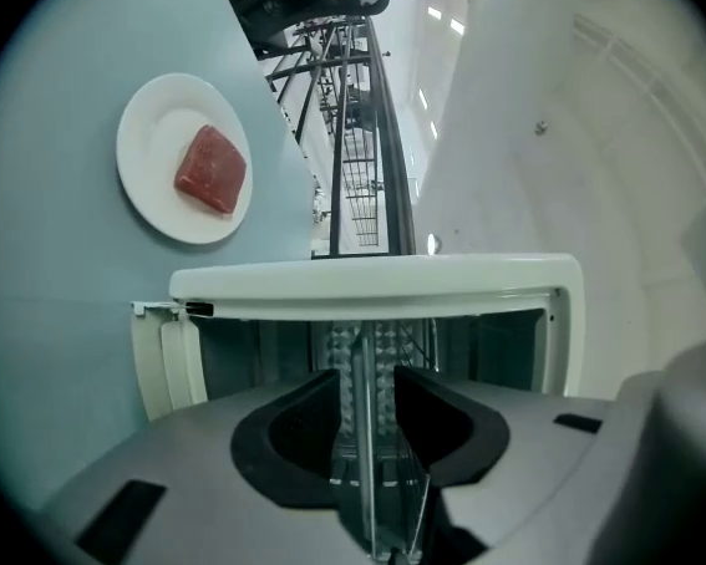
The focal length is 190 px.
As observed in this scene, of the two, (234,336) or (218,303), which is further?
(234,336)

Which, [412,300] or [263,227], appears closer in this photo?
[412,300]

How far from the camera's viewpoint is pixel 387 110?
60.2 cm

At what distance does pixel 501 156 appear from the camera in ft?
7.254

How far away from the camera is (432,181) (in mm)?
3623

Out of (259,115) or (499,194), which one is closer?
(259,115)

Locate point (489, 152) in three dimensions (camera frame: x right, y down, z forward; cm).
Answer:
(228.9, -220.3, 230.9)

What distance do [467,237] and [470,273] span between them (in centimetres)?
468.8

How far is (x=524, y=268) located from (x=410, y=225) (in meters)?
0.488

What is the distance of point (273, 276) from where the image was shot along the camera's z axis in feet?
0.269

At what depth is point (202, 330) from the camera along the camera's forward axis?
10.7 cm

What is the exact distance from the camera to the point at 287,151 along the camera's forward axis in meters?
0.285

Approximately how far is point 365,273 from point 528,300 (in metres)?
0.083

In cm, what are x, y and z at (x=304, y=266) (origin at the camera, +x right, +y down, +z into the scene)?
(-2.1, -0.7, 8.0)

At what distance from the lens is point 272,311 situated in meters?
0.087

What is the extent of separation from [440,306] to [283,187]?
0.310 meters

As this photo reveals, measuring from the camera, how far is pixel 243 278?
8.5cm

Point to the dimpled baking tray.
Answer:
[387,347]
